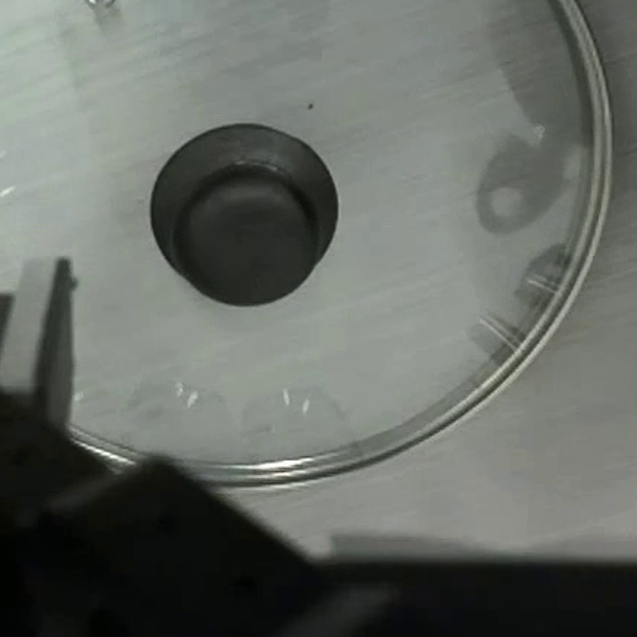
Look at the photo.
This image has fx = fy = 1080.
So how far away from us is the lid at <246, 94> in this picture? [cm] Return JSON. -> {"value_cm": 37.1}
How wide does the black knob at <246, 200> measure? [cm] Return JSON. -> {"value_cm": 5.5}
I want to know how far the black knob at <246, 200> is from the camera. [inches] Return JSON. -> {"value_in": 12.4}
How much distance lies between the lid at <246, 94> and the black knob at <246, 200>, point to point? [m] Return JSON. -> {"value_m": 0.066}
